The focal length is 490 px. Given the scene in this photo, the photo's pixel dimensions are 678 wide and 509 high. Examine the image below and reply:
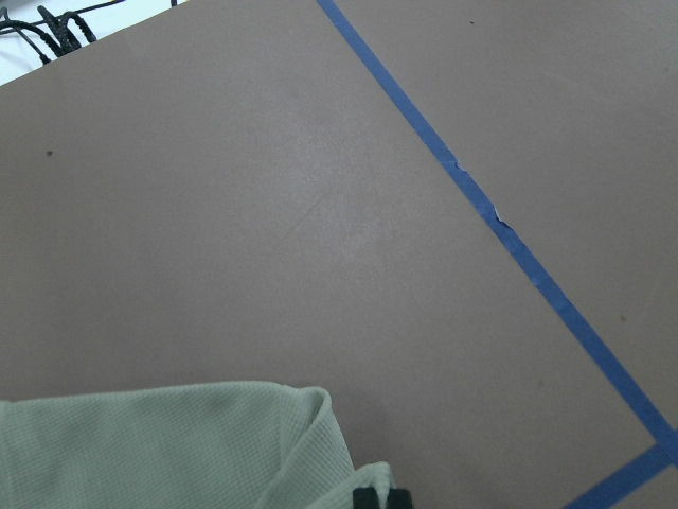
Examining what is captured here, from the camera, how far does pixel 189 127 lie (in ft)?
1.052

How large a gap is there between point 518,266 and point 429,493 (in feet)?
0.405

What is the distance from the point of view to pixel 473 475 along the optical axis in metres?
0.225

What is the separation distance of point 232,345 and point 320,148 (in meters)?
0.131

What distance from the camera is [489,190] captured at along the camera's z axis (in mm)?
284

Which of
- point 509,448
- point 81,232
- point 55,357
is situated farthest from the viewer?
point 81,232

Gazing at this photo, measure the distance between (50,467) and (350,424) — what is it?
0.487 feet

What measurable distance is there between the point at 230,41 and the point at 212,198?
129 millimetres

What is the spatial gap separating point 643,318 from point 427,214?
0.122 meters

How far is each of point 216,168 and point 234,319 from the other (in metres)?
0.100

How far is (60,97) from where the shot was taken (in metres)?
0.340

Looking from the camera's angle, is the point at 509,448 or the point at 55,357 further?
the point at 55,357

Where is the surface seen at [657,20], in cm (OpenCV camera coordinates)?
(21.2, -15.5, 32.6)

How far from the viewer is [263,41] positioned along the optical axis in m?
0.347

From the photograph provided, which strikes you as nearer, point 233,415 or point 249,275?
point 233,415

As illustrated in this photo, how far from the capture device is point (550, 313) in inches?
9.94

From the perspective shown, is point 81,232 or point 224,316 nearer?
point 224,316

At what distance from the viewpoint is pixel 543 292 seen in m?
0.257

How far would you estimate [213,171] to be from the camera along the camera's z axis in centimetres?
30.5

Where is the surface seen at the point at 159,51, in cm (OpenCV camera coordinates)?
(-13.0, -14.4, 35.1)

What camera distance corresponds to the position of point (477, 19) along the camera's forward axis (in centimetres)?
33.9

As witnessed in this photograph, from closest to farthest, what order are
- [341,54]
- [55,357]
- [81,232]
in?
[55,357]
[81,232]
[341,54]

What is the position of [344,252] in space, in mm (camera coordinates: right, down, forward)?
(3, 0, 275)
